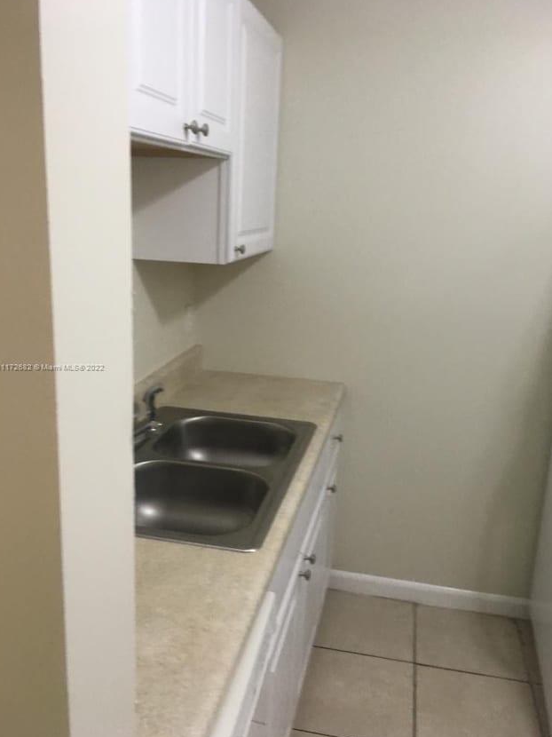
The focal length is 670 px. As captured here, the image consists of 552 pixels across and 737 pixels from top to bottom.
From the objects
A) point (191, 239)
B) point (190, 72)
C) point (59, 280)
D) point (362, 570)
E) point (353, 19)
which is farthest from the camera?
point (362, 570)

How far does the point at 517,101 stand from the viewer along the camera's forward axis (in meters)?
2.28

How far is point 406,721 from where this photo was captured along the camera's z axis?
2.19 meters

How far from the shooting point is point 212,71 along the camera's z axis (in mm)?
1663

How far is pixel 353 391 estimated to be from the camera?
8.73ft

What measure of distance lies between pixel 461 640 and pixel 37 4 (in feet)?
8.65

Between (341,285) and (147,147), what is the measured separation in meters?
1.09

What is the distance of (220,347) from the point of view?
273 cm

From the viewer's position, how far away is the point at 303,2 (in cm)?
234

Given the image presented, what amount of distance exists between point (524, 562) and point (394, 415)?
2.59ft

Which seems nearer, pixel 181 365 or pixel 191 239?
pixel 191 239

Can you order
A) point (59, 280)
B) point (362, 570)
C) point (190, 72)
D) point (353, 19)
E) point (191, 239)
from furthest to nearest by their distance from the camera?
point (362, 570) > point (353, 19) > point (191, 239) > point (190, 72) > point (59, 280)

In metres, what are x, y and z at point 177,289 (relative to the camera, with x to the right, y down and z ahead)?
(-0.37, -0.30, 2.52)

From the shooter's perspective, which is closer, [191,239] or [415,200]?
[191,239]

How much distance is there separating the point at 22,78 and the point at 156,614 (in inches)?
39.1

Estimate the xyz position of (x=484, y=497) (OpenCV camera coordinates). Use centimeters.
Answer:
(83, 51, 265)

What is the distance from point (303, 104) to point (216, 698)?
2.04m

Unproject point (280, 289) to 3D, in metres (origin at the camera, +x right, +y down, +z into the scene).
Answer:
(0.02, -0.31, 2.61)

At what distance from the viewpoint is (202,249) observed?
1955mm

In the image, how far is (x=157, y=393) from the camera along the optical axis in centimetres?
218

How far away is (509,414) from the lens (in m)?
2.55

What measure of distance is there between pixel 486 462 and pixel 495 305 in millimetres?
614

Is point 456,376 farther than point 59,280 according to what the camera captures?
Yes
